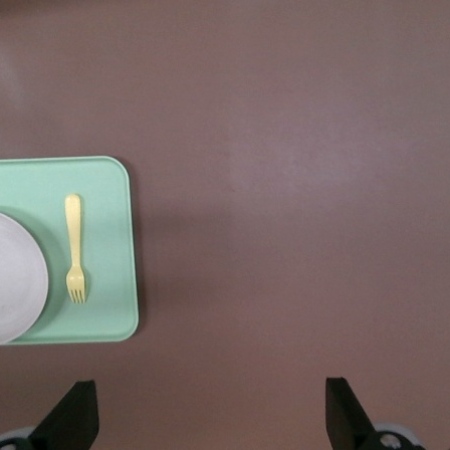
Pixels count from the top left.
Centering the tool tip on the tray near (109, 192) calls for a sideways translation of 164 millimeters left.
To line the gripper up with the tray near (109, 192) in its own frame, it must move 85 millimeters up.
The forward distance from the fingertips along the gripper's axis to the tray near (109, 192) is 393 millimeters.
